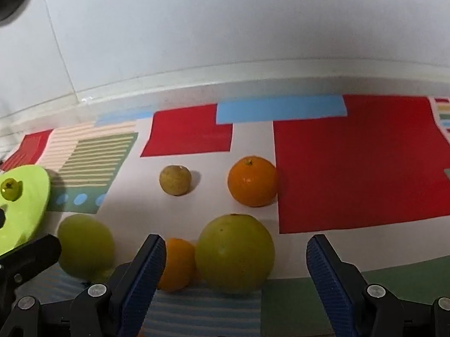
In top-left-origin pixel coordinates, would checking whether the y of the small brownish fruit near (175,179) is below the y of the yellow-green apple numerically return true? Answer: yes
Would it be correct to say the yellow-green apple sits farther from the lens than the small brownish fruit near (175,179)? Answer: no
